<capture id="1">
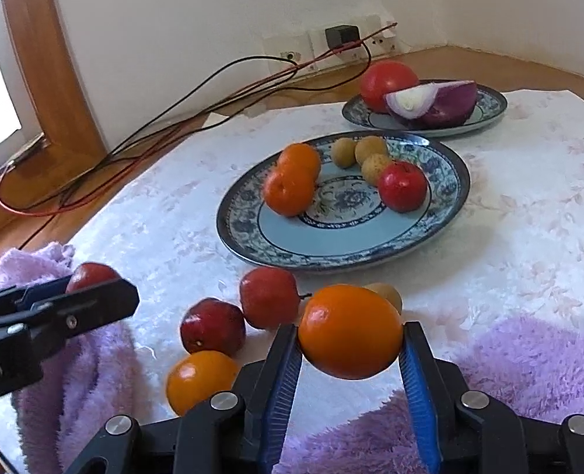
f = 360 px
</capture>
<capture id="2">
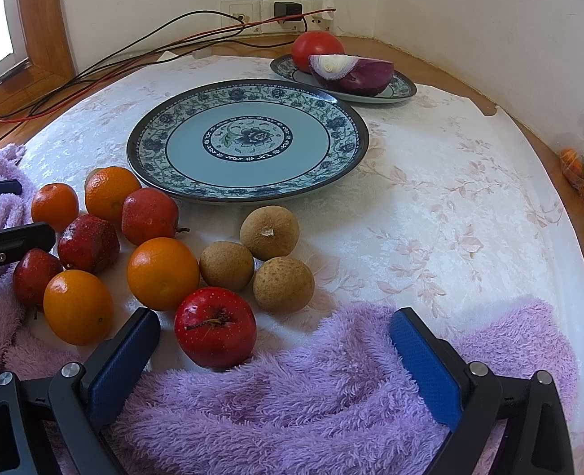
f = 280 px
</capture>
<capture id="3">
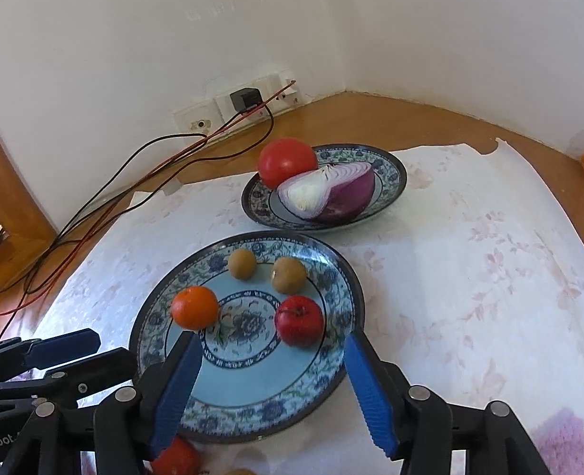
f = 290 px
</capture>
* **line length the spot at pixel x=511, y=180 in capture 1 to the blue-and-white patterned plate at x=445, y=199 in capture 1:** 6.6 centimeters
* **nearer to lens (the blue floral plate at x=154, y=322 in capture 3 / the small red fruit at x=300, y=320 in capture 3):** The small red fruit
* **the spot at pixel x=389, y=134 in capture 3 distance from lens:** 41.6 centimeters
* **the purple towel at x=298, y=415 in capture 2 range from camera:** 7.7 centimeters
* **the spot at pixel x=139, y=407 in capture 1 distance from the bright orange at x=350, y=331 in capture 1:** 13.0 centimeters
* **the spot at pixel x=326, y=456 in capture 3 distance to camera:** 12.3 centimeters
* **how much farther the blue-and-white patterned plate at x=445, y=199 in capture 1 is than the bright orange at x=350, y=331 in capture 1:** 11.0 centimeters
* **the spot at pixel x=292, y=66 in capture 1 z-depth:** 62.0 centimeters
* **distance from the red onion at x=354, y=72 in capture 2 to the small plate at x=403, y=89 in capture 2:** 11.6 centimeters
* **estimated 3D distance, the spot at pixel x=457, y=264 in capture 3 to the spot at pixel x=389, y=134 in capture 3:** 28.3 centimeters
